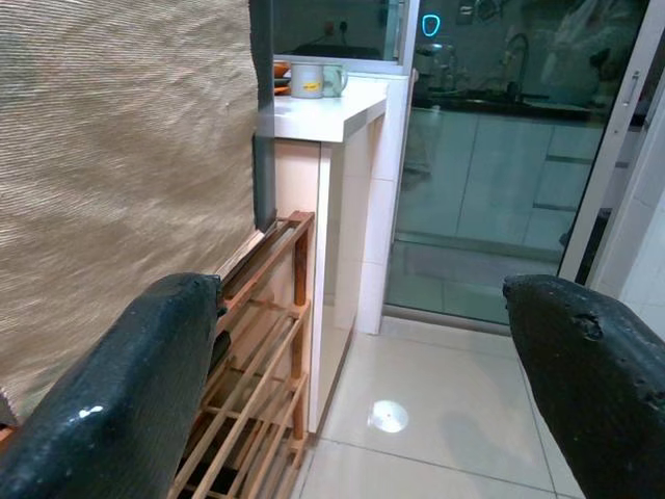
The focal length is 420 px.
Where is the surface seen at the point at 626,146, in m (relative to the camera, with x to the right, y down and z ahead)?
(0.748, -0.234, 1.029)

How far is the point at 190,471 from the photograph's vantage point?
1.544 ft

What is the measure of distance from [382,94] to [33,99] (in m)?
0.87

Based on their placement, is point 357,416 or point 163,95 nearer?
point 163,95

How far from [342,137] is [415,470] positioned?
0.73 metres

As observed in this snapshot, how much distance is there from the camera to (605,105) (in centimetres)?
104.1

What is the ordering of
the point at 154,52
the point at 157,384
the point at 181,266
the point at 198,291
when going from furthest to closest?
the point at 181,266
the point at 154,52
the point at 198,291
the point at 157,384

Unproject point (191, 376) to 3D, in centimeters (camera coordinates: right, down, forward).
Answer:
(-2.7, 2.7, 8.2)

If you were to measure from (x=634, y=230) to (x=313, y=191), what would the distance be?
84.0 centimetres

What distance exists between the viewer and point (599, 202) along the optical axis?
1.08m

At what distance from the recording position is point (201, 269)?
0.40 meters

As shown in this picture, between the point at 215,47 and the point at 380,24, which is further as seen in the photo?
the point at 380,24

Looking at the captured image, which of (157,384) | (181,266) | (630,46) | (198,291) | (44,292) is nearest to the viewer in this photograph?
(157,384)

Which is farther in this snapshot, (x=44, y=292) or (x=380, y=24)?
(x=380, y=24)

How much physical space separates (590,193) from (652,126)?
0.20 m

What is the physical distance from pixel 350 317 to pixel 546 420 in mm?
1070

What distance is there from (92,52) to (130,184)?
0.280 feet

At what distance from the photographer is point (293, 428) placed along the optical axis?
34.74 inches

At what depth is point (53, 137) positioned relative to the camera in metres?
0.23

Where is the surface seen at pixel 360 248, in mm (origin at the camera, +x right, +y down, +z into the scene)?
(86, 22, 1090)

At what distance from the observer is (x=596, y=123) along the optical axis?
1.06 metres

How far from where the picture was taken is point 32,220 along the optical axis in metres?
0.23

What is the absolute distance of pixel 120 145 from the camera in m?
0.28
